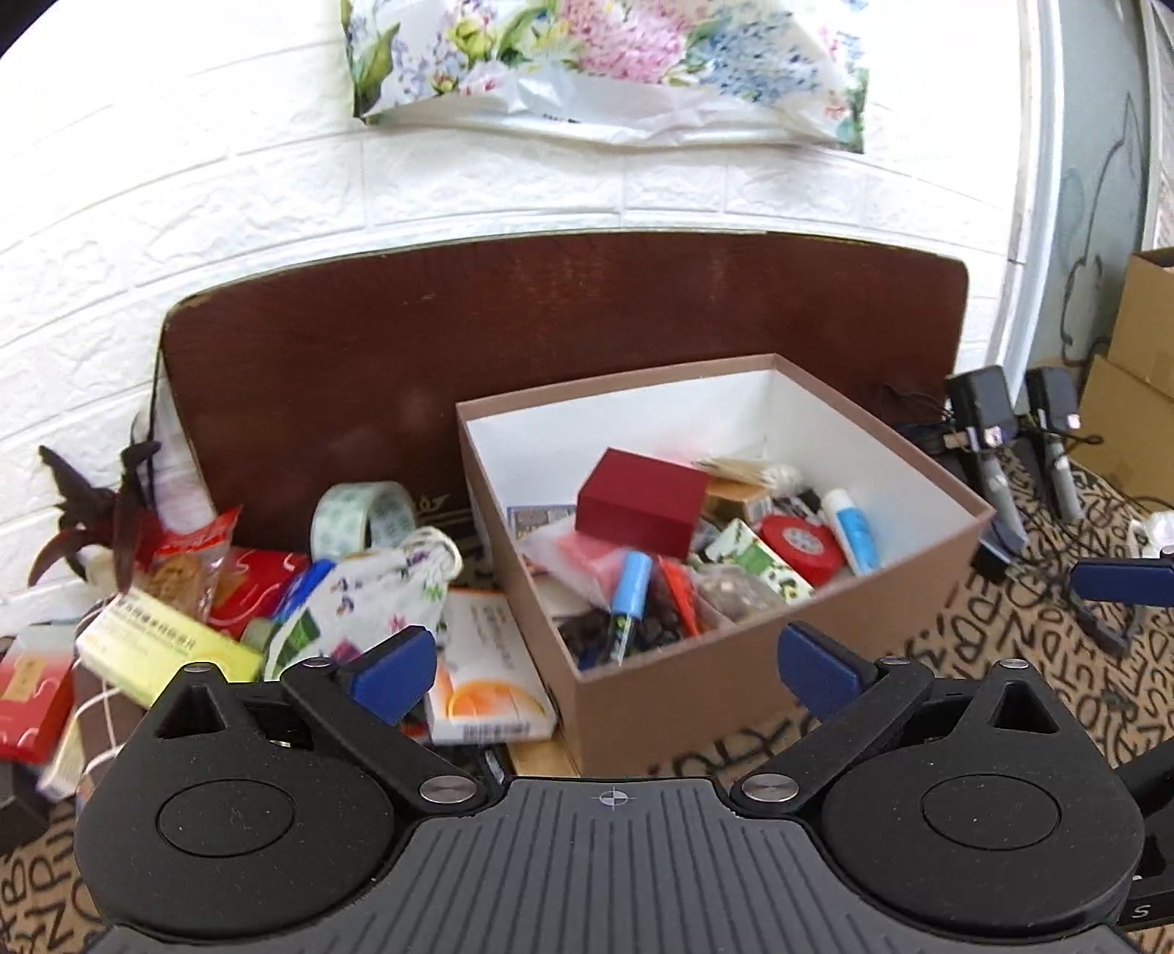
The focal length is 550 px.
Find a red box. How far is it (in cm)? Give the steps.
Position in the image: (639, 503)
Endpoints: (581, 486), (698, 518)
Size in pixels = √((698 − 581)² + (518 − 486)²) = 121 px
Real size ≈ 8.2 cm
Depth = focal length × real size / size in pixels = 550 × 8.2 / 121 = 37.3 cm
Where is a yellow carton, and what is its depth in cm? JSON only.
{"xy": [166, 646], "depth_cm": 24.2}
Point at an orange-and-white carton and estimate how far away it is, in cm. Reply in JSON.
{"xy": [485, 672], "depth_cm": 28.5}
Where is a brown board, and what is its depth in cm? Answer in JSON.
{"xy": [514, 323], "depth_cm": 40.1}
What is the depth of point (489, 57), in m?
0.262
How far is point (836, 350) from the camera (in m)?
0.540
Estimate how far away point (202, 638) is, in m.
0.264
